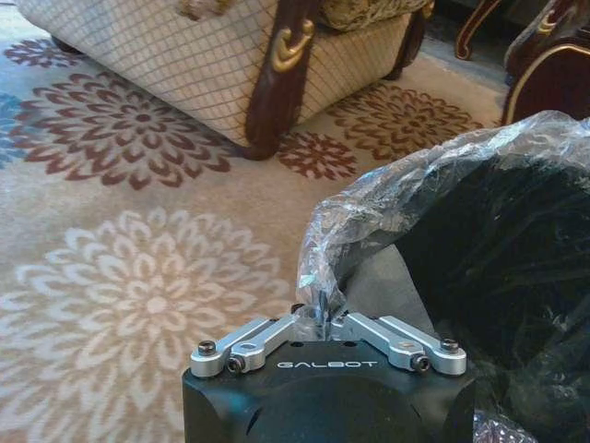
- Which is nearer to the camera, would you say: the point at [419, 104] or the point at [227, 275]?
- The point at [227, 275].
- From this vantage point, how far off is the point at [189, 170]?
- 0.839 m.
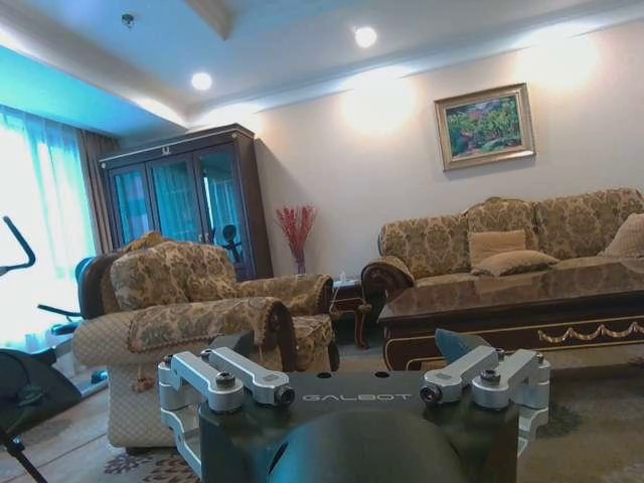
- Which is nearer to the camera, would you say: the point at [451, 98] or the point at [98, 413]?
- The point at [98, 413].
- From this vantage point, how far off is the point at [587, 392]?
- 1.826 m.
